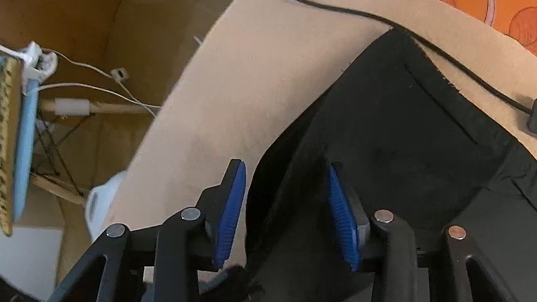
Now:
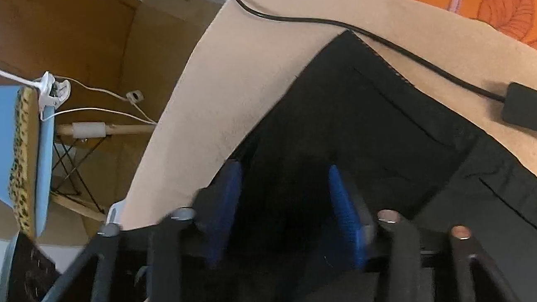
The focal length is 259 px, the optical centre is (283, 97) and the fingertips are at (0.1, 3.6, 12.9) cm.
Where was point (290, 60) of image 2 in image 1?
[331, 51]
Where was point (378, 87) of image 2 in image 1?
[426, 87]
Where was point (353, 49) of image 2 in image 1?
[403, 47]
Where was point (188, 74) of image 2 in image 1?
[204, 55]
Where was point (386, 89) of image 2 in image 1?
[432, 90]
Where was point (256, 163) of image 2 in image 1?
[298, 155]
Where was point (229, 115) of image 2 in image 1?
[259, 104]
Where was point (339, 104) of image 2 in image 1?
[388, 101]
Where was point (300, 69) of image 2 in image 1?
[347, 61]
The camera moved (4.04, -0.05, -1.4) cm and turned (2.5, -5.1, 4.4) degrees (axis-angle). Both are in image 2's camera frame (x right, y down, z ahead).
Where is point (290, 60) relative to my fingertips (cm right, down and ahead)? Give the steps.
Match in image 1: (331, 51)
Lens distortion: small
Corrected for the turn = (331, 51) rotated by (-2.5, 5.1, -4.4) degrees = (352, 57)
Parallax in x = 352 − 290 = 62 px
Pixels from centre = 352 − 283 = 69 px
Depth = (focal length × move right − pixels from centre × move ahead) / parallax = (259 × 4.04 − 69 × (-1.4)) / 62 = (1046.36 − (-96.6)) / 62 = 1142.96 / 62 = 18.4 cm
Right of the camera = (x − centre x) × depth / focal length = (290 − 283) × 18.4 / 259 = 0.5 cm
Down from the camera = (y − centre y) × depth / focal length = (60 − 97) × 18.4 / 259 = -2.6 cm
Offset = (right, down, depth) − fingertips = (0.5, -2.6, 18.4) − (0.1, 3.6, 12.9) = (0.4, -6.2, 5.5) cm
Between the fingers? no
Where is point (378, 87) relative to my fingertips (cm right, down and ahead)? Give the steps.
Match in image 1: (426, 87)
Lens distortion: too large to triangulate
Estimated depth ≈ 14.2 cm
Right of the camera ≈ 5.4 cm
Down from the camera ≈ -0.6 cm
Offset = (right, down, depth) − fingertips = (5.4, -0.6, 14.2) − (0.1, 3.6, 12.9) = (5.3, -4.2, 1.3) cm
Between the fingers? no
